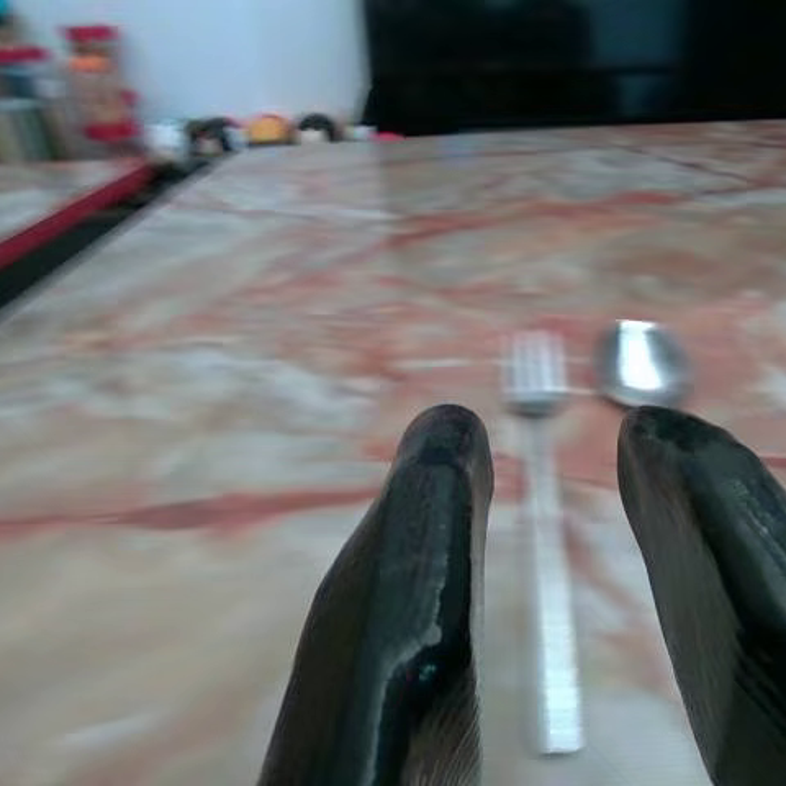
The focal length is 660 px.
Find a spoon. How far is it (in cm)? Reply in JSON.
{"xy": [642, 359], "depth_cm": 28.2}
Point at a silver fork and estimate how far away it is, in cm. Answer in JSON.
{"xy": [537, 493], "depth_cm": 23.0}
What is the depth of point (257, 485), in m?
0.247
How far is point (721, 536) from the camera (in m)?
0.066
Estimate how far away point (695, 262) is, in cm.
42.0
